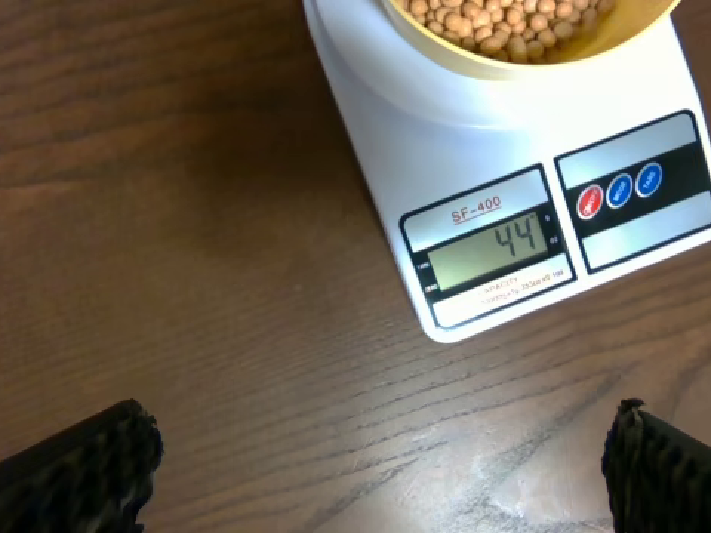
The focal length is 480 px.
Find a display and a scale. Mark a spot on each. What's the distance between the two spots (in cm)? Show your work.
Display: at (504, 245), depth ≈ 21.2 cm
Scale: at (542, 178), depth ≈ 21.0 cm
Difference across the image ≈ 3.3 cm
Depth difference = 21.2 - 21.0 = 0.2 cm
Straight-line distance = sqrt(difference across the image^2 + depth difference^2) = sqrt(3.3^2 + 0.2^2) = 3.3 cm
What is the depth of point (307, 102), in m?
0.23
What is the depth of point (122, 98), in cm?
22.1
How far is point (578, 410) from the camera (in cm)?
23.6
